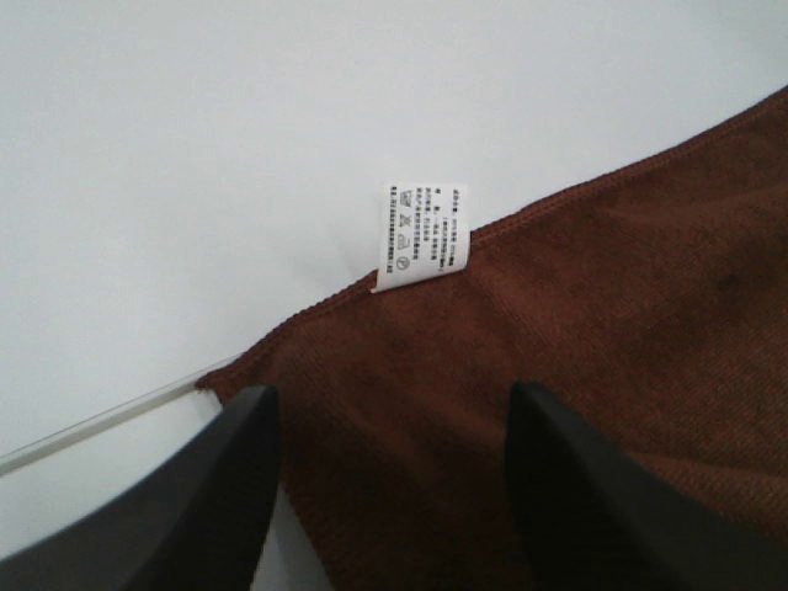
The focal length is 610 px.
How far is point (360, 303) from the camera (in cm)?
19.3
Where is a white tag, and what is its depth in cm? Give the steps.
Position in the image: (431, 255)
Opposite edges: (382, 237), (470, 240)
Span in the image = sqrt((470 - 382)^2 + (240 - 237)^2) = 88 px
True span ≈ 2.9 cm
Depth = focal length * true span / span in the image = 610 * 2.9 / 88 = 20.1 cm
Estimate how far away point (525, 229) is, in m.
0.204
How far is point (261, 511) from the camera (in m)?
0.106
